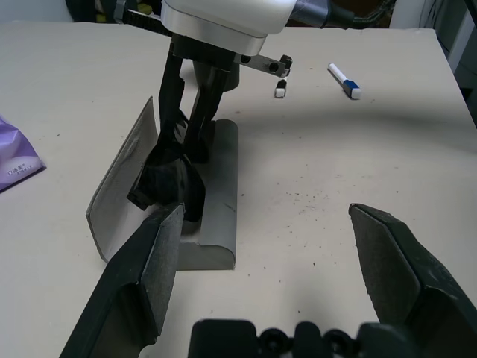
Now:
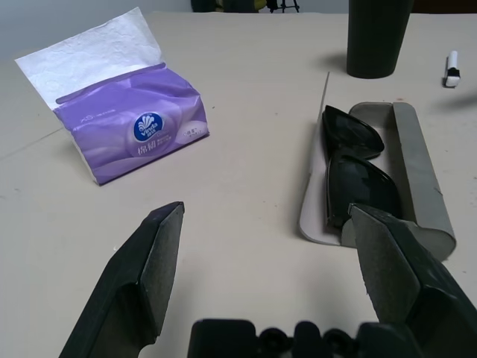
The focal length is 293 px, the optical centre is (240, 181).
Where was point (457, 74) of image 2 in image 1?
[284, 86]
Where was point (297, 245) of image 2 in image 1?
hidden
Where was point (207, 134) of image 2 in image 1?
[43, 168]
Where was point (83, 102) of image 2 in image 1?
out of view
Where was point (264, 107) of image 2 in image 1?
[111, 131]
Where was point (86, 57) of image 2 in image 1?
out of view
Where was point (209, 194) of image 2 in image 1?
[30, 237]
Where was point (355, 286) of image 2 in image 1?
hidden
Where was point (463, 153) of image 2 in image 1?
[275, 161]
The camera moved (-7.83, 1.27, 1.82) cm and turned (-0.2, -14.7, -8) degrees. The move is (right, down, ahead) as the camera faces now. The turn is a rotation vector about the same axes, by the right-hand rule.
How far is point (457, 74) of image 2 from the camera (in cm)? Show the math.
Match in image 1: (284, 86)
Lens distortion: small
Without the rotation = (284, 86) rotated by (0.2, 14.7, 8) degrees = (380, 90)
Parallax in x = 380 - 457 = -77 px
Pixels from centre = 380 - 240 = 140 px
Depth = (focal length * move right - pixels from centre * move ahead) / parallax = (293 * (-7.83) - 140 * 1.82) / (-77) = (-2294.19 - 254.8) / (-77) = -2548.99 / (-77) = 33.1 cm
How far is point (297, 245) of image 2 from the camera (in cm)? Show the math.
Match in image 1: hidden, so can't triangulate
Depth by eye ~ 18.4 cm
